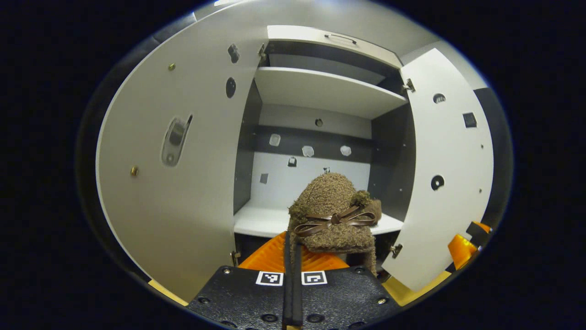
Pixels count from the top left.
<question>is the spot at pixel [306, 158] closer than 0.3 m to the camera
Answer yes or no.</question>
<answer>No</answer>
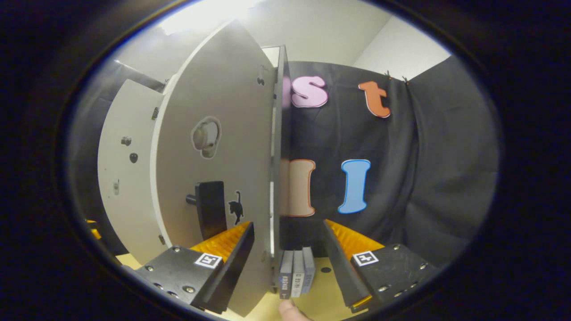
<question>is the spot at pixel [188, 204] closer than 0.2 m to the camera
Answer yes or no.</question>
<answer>Yes</answer>
